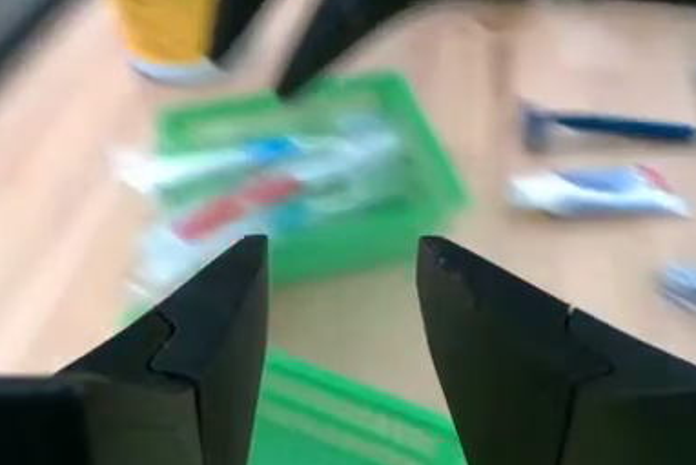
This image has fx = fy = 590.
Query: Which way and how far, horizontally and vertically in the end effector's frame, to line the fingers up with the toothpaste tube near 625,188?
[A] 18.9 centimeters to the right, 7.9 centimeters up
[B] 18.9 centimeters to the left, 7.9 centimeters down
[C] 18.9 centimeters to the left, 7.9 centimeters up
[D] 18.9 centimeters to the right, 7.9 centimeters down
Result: D
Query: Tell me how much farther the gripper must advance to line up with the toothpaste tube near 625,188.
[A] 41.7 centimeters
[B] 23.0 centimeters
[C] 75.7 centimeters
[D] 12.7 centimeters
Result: B
